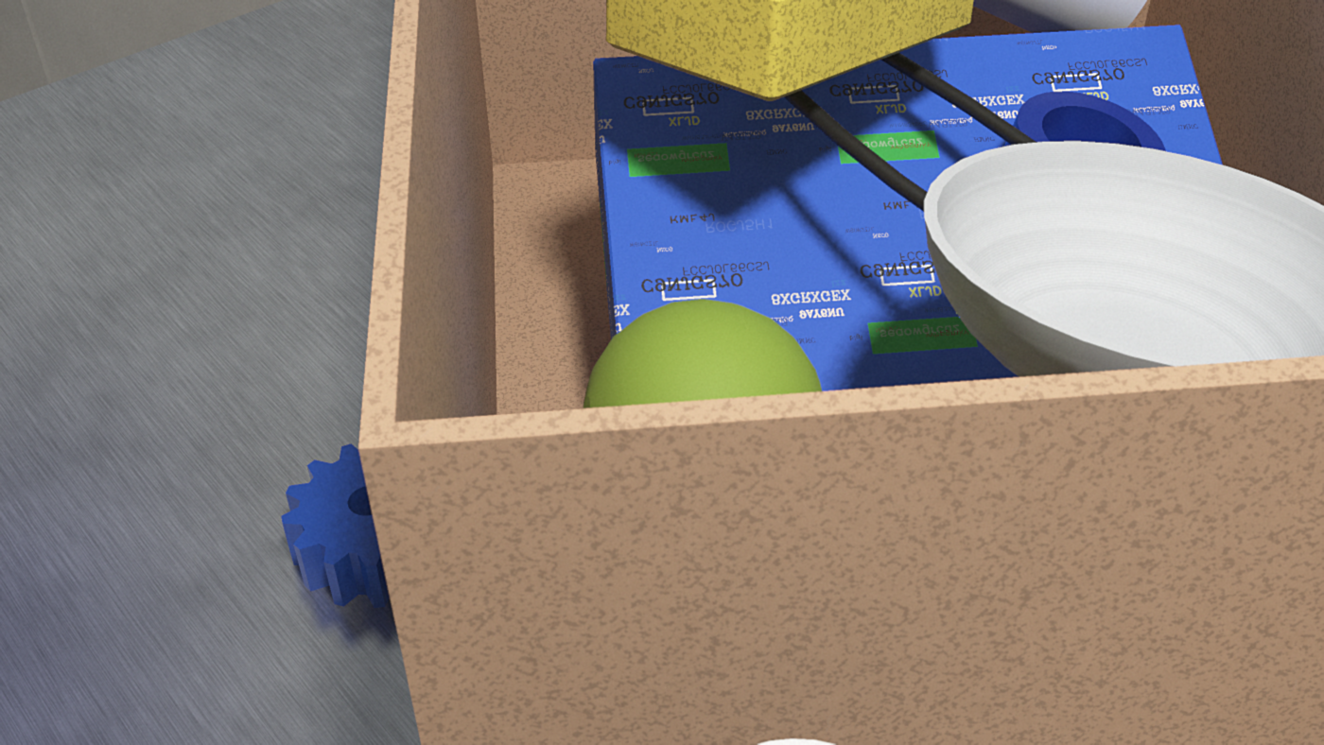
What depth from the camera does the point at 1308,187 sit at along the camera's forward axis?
513 mm

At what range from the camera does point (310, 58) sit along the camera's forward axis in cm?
73.6

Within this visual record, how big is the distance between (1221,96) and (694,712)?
1.326ft

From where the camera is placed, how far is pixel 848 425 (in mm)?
229

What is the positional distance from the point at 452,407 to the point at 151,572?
20.3 cm

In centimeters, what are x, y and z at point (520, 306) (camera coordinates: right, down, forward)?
(-5.7, -2.6, 58.6)

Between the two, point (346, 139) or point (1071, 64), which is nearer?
point (1071, 64)

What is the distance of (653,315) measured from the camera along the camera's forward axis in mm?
327

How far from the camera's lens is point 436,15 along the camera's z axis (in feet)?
1.233

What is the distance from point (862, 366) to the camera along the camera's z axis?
451 millimetres

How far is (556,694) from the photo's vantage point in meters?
0.269

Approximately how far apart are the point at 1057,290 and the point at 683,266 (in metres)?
0.128

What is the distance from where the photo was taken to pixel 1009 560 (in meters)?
0.255

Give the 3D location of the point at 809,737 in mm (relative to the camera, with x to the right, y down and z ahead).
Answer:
(29, 71, 286)

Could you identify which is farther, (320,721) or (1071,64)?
(1071,64)

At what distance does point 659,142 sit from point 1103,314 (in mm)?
170
